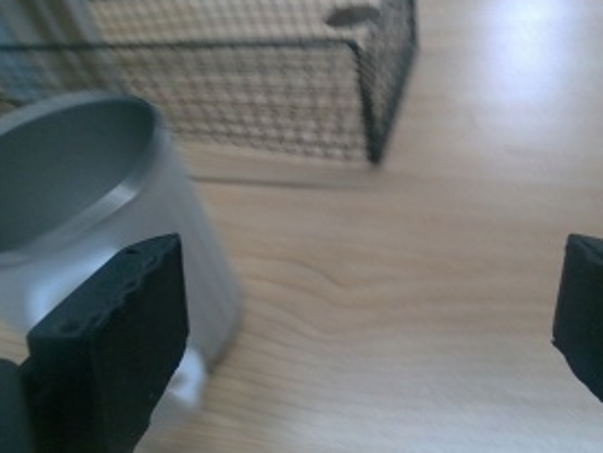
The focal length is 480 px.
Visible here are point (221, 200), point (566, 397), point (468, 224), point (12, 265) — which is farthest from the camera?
point (221, 200)

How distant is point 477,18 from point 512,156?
0.180 m

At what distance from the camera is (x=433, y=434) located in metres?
0.181

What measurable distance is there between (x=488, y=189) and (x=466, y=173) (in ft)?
0.055

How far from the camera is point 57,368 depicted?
65 millimetres

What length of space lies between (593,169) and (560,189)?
24 millimetres

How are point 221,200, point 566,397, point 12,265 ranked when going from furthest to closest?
point 221,200 → point 566,397 → point 12,265

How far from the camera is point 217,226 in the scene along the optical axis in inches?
11.01

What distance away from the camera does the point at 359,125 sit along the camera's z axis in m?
0.319

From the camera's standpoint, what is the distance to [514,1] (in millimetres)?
399

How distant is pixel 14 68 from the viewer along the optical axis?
0.351 m

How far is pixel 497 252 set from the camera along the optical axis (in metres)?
0.230

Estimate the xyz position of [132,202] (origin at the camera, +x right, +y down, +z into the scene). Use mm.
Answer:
(-49, -7, 143)

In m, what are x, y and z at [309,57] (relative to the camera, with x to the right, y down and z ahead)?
(0.007, -0.140, 0.396)

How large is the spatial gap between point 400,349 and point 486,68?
0.753ft

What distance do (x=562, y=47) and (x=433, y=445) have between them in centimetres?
30.2

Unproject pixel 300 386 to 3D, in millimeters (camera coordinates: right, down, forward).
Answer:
(0, 69, 205)

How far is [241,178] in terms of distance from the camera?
305 millimetres

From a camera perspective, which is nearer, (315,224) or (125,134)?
(125,134)

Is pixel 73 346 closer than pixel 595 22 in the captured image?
Yes

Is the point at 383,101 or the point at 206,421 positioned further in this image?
the point at 383,101

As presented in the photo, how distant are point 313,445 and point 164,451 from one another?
6.1 centimetres

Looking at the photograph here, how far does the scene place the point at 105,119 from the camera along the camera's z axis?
19.4cm
